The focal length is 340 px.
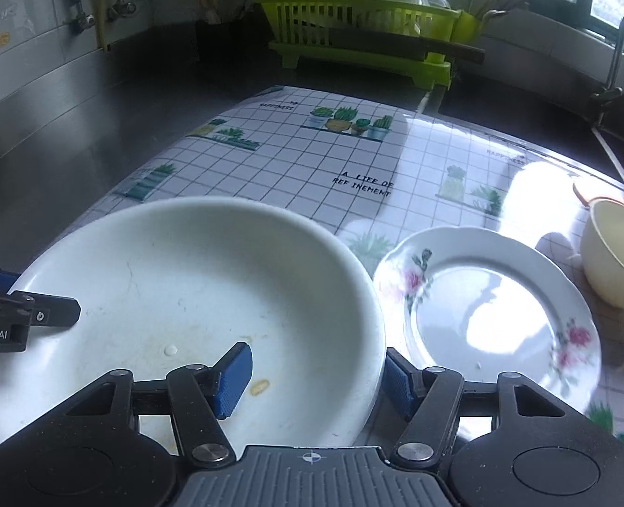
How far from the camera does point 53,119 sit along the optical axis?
0.613 m

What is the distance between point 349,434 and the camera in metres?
0.106

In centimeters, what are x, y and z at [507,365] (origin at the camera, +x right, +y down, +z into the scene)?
(13.0, 7.3, 19.5)

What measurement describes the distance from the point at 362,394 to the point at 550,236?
0.916ft

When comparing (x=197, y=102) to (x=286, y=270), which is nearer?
(x=286, y=270)

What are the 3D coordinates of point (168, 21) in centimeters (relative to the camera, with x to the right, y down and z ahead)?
(-40.9, -67.2, 76.7)

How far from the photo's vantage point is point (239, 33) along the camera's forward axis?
754 millimetres

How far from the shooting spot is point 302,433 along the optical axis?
0.118m

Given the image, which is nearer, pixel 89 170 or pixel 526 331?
pixel 526 331

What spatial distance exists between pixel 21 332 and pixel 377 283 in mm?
213

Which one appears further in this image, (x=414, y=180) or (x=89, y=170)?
(x=89, y=170)

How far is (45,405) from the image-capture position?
12.1 cm

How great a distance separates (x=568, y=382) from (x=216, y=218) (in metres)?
0.247

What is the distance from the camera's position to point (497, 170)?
1.121ft

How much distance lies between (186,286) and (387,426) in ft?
0.455

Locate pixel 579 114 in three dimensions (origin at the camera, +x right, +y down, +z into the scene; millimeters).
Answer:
(710, -385, 664)

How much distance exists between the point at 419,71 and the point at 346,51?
15.1 centimetres

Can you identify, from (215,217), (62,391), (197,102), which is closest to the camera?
(62,391)

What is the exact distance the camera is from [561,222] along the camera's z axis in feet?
0.964

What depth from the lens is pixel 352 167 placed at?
13.41 inches

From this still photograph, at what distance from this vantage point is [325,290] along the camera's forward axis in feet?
0.540

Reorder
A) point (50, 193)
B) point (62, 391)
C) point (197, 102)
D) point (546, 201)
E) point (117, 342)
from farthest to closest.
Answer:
point (197, 102)
point (50, 193)
point (546, 201)
point (117, 342)
point (62, 391)

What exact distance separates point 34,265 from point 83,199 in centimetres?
26.4
